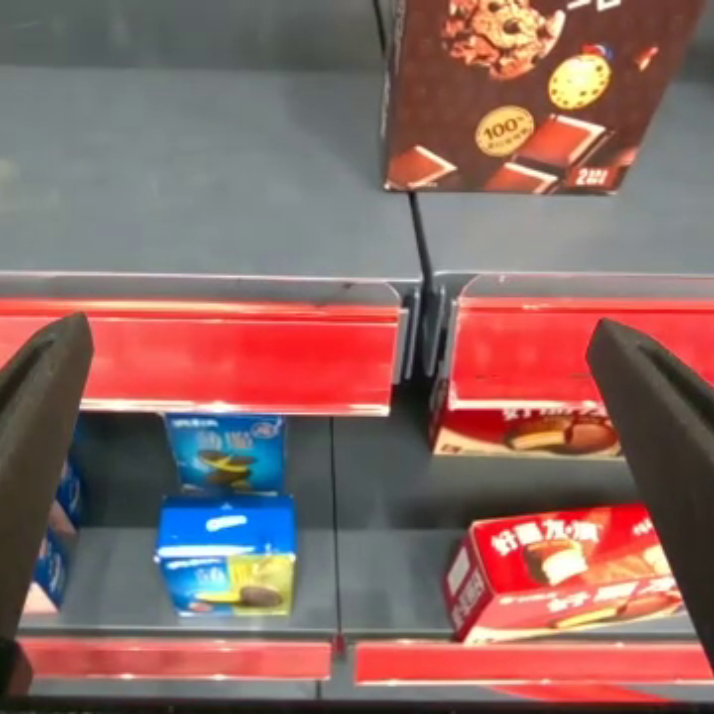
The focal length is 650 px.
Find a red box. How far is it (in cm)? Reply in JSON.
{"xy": [560, 572], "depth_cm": 47.7}
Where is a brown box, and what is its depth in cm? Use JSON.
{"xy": [528, 80], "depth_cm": 21.1}
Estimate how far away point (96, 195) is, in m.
0.244
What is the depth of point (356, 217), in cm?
23.8
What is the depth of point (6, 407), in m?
0.097
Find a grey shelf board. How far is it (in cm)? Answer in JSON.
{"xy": [48, 145], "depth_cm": 26.3}
